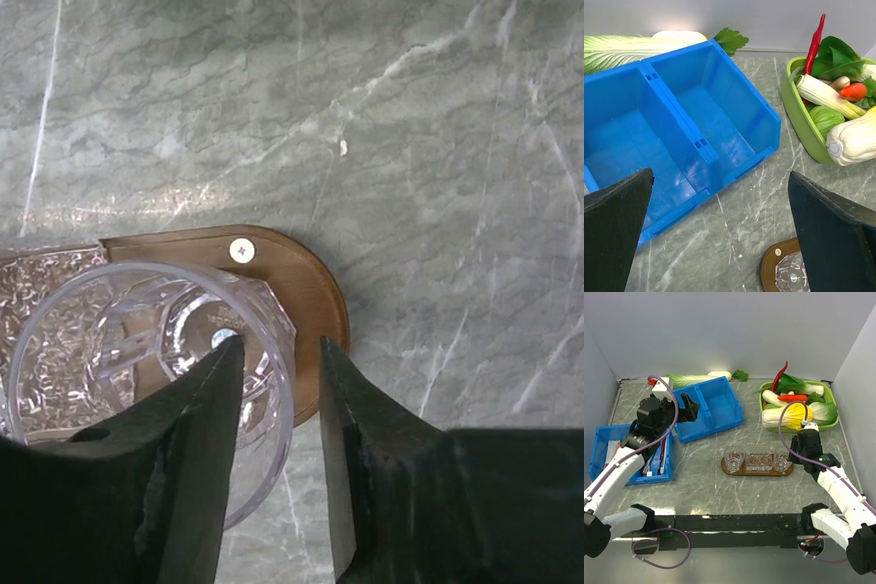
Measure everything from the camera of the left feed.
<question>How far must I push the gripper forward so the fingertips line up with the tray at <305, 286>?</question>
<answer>about 0.057 m</answer>
